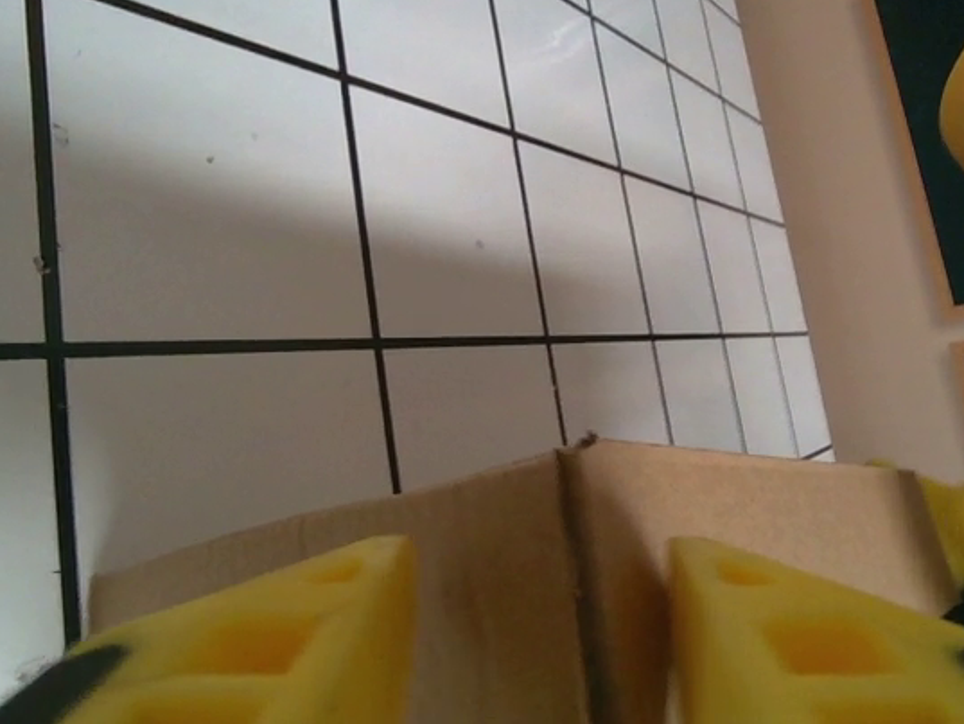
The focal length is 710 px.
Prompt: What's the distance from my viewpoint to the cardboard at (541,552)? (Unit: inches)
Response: 3.7

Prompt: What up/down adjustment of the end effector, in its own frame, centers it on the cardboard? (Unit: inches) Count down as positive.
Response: -0.1

